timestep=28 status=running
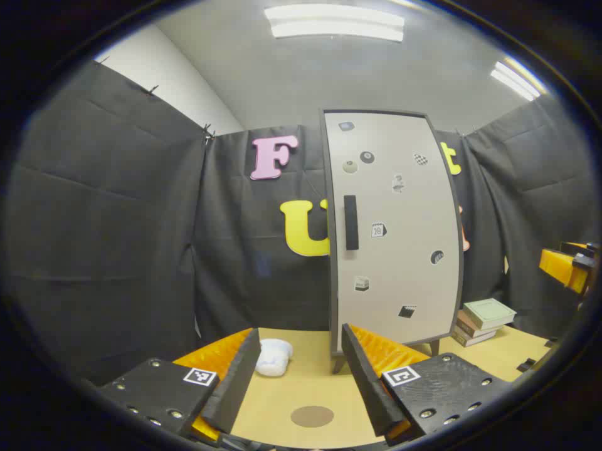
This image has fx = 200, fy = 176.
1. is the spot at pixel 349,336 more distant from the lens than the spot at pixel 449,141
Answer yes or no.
No
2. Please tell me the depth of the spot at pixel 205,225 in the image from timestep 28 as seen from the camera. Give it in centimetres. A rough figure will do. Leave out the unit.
110
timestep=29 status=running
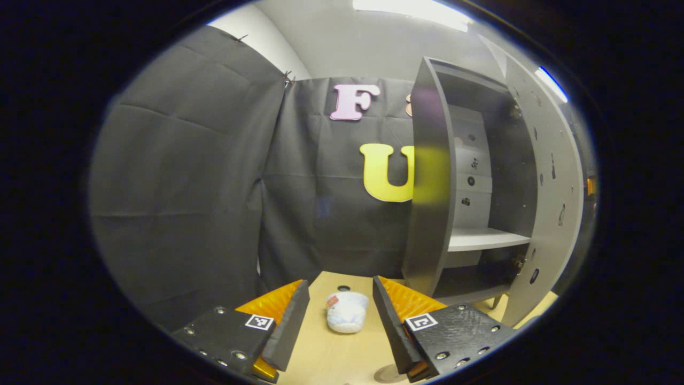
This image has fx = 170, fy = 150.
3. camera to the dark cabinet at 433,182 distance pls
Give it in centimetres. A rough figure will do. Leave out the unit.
43
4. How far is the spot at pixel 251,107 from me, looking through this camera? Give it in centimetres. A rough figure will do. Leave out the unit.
77
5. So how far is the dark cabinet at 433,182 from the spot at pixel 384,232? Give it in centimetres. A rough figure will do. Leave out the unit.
45
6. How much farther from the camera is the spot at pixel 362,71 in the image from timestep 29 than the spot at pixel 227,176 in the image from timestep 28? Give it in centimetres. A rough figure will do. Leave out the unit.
83
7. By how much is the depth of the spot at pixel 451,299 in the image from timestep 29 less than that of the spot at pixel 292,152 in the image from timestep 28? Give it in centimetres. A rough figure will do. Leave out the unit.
88
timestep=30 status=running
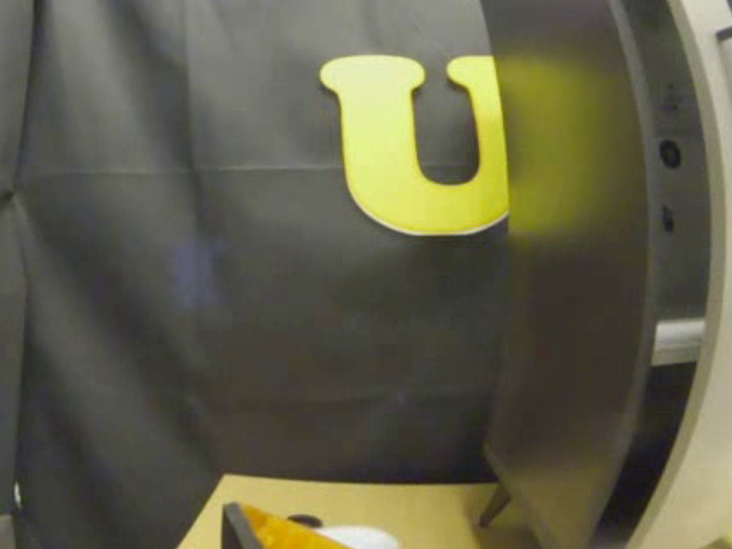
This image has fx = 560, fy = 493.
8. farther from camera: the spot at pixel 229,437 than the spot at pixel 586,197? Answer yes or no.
Yes
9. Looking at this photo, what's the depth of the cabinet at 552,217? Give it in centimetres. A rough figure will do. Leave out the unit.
60
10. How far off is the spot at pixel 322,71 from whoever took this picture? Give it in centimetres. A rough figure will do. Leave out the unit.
88
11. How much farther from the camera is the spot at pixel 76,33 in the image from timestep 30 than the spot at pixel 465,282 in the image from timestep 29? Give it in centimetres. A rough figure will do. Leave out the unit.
42
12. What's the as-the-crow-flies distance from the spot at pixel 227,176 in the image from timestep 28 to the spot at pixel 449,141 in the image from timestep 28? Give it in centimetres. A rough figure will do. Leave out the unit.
162
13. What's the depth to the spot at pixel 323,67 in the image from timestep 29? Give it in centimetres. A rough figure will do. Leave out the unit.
205
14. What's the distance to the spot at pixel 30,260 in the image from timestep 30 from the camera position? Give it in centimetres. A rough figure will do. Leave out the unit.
80
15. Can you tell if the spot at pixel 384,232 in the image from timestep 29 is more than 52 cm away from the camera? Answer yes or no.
Yes
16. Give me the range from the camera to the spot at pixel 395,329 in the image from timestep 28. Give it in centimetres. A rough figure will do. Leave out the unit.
43
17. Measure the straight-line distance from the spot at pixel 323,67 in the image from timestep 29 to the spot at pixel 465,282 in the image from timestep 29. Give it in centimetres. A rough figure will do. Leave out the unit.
326
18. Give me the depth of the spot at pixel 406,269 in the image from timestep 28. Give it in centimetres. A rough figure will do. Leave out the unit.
45
